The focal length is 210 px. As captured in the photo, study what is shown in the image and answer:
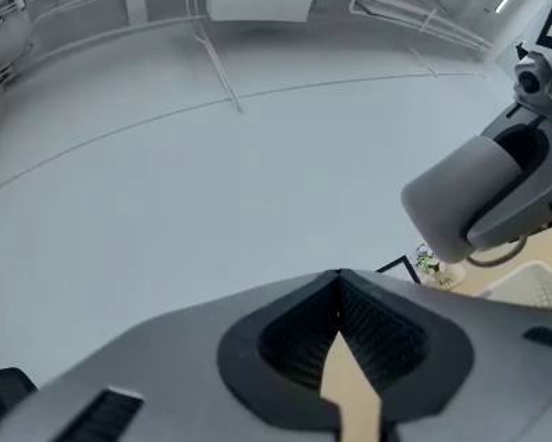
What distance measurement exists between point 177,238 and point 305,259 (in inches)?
20.75

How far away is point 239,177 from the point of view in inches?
38.39

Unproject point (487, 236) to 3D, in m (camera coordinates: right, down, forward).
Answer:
(0.135, 0.020, 0.097)

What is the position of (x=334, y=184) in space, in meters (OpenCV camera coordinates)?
(0.290, -0.181, 1.018)

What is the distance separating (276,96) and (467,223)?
1.290 metres

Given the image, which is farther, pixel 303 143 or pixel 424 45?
pixel 424 45

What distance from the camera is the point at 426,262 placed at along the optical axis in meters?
0.509

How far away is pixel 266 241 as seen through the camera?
0.912 metres

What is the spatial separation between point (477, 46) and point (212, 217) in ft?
17.444

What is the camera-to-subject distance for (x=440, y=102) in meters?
1.423

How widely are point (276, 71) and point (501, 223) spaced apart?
1526 mm

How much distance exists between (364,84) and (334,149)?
791 mm

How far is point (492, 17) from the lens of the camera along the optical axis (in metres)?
1.415

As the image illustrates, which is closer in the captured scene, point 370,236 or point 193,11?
point 370,236

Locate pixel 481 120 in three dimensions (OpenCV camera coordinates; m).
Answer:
(2.364, -1.069, 1.491)

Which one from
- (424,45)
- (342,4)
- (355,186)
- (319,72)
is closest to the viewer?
(355,186)

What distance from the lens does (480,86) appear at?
71.81 inches

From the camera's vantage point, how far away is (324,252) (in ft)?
3.021

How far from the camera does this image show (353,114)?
118.3 cm

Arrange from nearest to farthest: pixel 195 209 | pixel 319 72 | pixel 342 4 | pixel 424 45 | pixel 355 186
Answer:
pixel 195 209, pixel 355 186, pixel 319 72, pixel 342 4, pixel 424 45

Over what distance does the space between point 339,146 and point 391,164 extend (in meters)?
0.348

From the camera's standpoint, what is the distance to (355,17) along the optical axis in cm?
172.8
